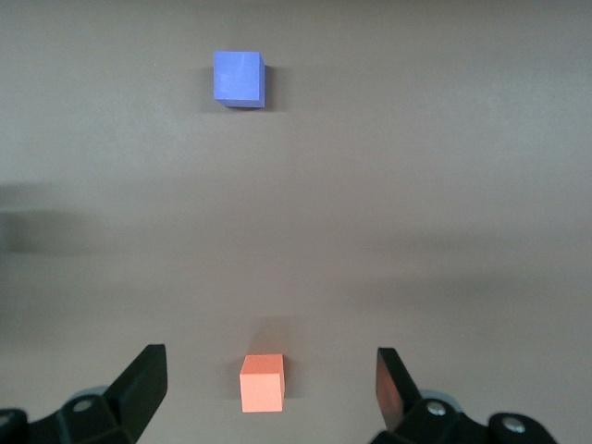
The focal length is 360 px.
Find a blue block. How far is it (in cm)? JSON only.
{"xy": [239, 71], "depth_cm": 45.5}
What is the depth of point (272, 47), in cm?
50.7
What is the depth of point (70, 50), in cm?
51.2
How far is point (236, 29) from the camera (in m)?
0.504
